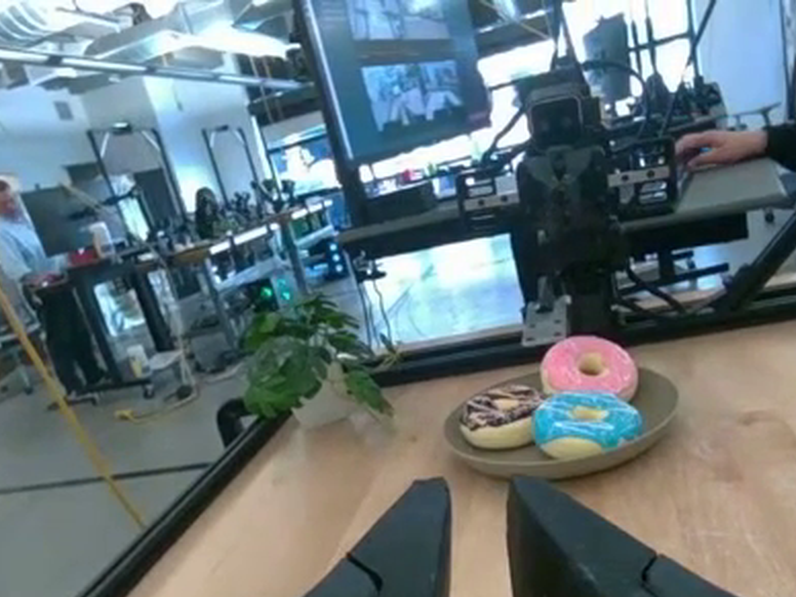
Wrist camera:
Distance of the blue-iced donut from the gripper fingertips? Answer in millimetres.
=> 413
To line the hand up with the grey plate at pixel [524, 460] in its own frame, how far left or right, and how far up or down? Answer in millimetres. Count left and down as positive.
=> (-78, 185)
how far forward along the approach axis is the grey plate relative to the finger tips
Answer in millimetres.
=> 371
